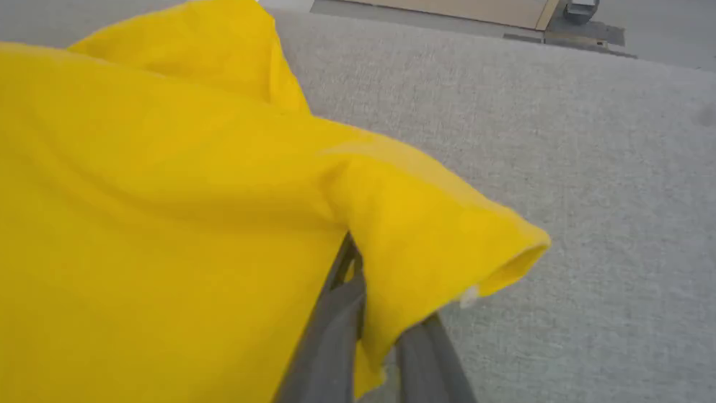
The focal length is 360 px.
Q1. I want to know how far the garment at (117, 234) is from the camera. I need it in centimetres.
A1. 16.3 centimetres

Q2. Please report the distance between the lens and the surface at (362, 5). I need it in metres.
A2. 0.709 metres

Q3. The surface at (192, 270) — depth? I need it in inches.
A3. 6.1 inches

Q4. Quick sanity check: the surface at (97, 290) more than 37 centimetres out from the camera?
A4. no

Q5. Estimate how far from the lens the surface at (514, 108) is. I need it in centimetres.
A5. 19.3 centimetres

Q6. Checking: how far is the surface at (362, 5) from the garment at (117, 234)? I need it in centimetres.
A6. 69.2 centimetres

